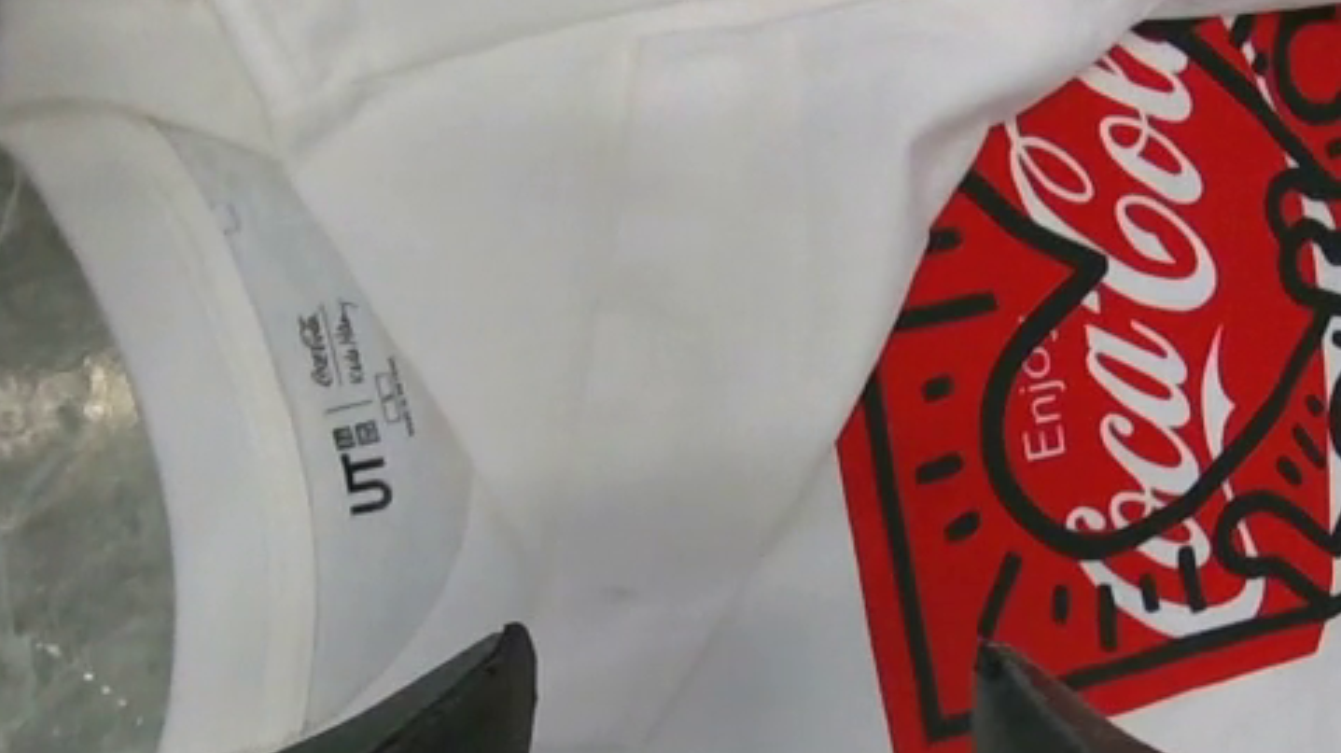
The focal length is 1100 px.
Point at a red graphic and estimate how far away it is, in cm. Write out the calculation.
Position in the image: (1174, 424)
Edge pixels: (1110, 53), (1232, 677)
Size in pixels = √((1232 - 1110)² + (677 - 53)²) = 636 px
Actual size ≈ 19.6 cm
Distance from the camera = focal length · actual size / size in pixels = 1100 · 19.6 / 636 = 33.9 cm
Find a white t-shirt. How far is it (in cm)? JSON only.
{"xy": [1286, 348], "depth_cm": 35.3}
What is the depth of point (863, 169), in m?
0.29
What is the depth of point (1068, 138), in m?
0.32
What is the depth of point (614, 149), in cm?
27.3
